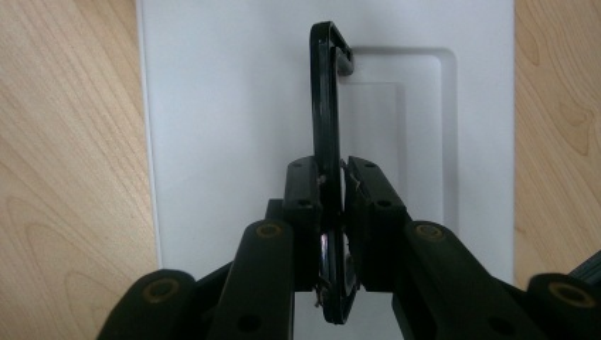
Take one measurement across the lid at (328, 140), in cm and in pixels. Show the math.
True size ≈ 17.3 cm
Edges: (148, 140), (512, 140)
Apparent size = 512 - 148 = 364 px
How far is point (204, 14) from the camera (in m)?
0.128
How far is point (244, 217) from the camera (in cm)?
13.9
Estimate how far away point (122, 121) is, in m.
0.151
